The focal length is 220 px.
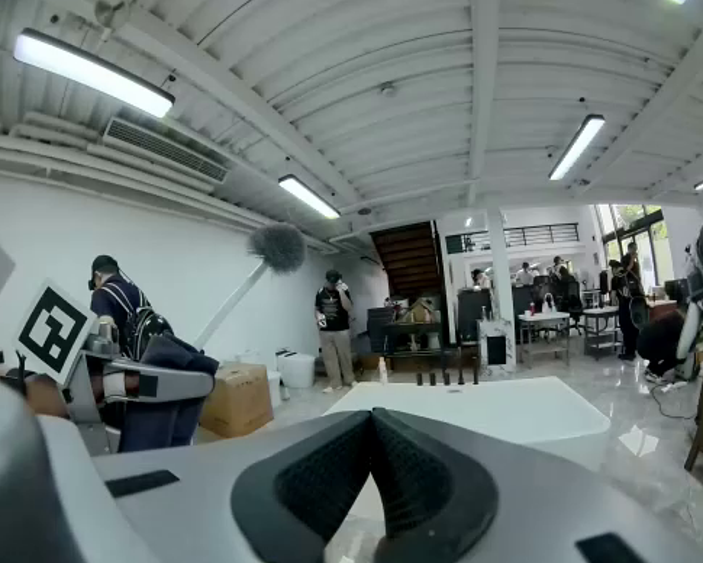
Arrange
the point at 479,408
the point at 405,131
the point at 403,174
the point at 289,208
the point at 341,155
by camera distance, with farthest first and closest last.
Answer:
the point at 289,208
the point at 403,174
the point at 341,155
the point at 405,131
the point at 479,408

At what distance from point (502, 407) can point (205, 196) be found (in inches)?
126.79

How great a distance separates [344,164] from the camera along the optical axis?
244.6cm

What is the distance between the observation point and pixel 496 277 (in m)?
2.888

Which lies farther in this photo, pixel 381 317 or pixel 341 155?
pixel 381 317

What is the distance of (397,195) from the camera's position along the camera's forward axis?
9.609ft

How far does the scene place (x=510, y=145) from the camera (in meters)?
1.950

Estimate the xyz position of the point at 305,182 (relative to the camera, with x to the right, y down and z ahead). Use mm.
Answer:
(-601, -1270, 2695)

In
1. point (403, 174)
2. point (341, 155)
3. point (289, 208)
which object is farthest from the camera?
point (289, 208)

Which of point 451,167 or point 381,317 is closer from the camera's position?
point 451,167

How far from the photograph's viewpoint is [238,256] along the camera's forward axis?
9.634 feet

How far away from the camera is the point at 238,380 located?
200.9 cm

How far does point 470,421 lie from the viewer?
2.762 ft

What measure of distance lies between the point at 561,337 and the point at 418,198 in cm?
343.5

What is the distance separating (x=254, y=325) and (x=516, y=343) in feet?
13.245

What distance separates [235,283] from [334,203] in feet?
5.908

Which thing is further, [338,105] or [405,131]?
[405,131]

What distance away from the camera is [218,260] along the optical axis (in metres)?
2.665

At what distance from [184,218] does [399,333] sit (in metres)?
3.386

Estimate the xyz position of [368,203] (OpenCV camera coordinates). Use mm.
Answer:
(235, -1101, 3030)

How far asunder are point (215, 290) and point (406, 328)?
2.794 m

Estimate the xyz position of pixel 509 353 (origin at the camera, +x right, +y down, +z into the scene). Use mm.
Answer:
(2140, 954, 2439)

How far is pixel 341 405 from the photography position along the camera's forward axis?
1.260 m
